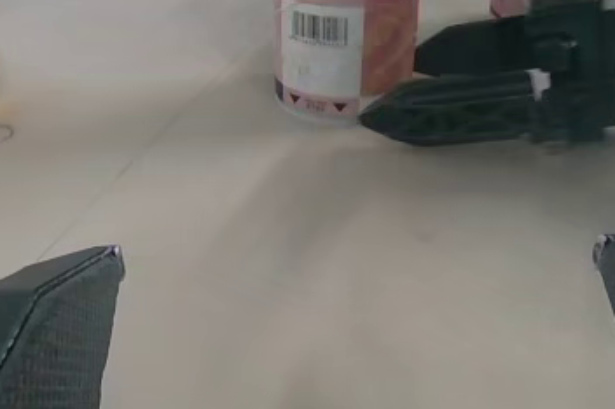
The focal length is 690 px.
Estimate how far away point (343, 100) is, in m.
0.312
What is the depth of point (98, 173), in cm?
29.7
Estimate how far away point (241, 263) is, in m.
0.241
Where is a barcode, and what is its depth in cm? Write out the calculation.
Position in the image: (318, 30)
Opposite edges: (292, 26), (346, 32)
Size in the image = √((346 - 292)² + (32 - 26)²) = 54 px
Physical size ≈ 2.4 cm
Distance = focal length · physical size / size in the image = 690 · 2.4 / 54 = 30.7 cm
